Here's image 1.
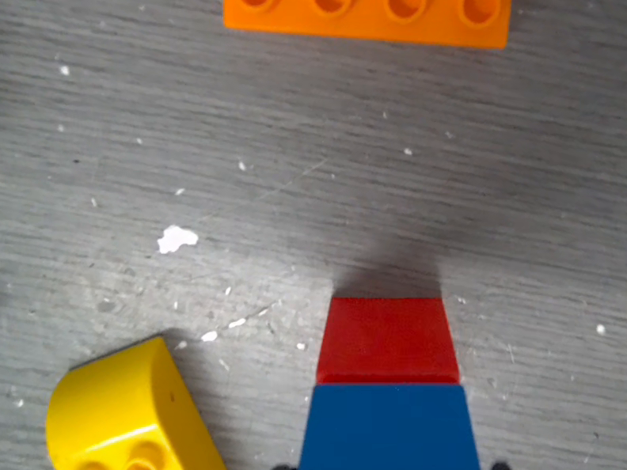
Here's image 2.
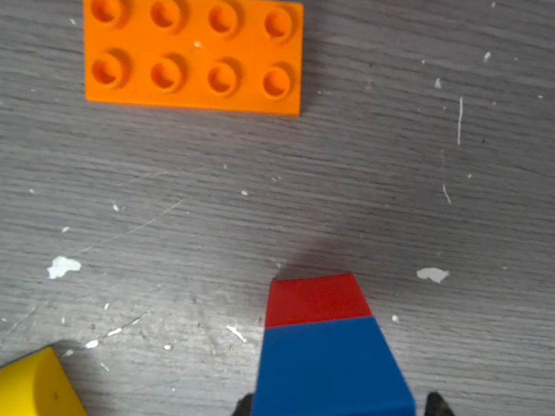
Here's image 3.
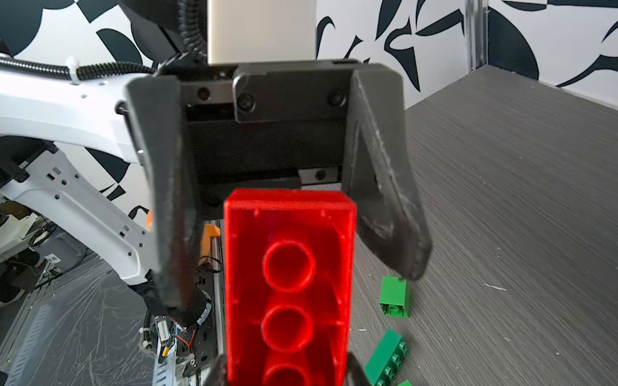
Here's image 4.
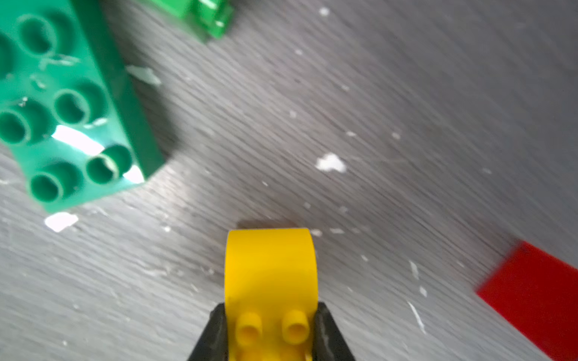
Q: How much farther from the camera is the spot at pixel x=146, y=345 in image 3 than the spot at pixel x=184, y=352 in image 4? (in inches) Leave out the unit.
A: 16.5
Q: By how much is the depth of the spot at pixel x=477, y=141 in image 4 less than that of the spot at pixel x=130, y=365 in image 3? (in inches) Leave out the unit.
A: 16.7
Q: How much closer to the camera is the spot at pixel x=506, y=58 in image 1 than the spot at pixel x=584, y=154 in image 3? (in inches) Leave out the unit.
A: 14.9
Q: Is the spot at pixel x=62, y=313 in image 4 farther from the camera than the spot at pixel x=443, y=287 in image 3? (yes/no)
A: No.
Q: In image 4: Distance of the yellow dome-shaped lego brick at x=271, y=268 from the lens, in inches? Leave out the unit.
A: 3.3
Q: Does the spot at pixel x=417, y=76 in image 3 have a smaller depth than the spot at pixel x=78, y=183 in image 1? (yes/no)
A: No.
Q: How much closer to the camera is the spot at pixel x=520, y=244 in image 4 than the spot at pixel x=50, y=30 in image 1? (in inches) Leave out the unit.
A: 0.8
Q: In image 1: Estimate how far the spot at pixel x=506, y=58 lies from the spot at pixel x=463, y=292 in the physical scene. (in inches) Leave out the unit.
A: 2.3
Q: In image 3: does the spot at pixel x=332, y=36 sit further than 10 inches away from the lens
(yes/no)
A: Yes.
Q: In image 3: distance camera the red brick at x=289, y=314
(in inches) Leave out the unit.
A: 3.3
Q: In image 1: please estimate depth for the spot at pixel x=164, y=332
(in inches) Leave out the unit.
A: 6.3
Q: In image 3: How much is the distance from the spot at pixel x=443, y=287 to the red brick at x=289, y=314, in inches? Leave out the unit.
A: 16.0
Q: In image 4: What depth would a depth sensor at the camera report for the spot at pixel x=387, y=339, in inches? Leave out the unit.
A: 5.0
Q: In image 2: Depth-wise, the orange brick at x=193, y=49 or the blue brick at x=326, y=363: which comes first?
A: blue brick
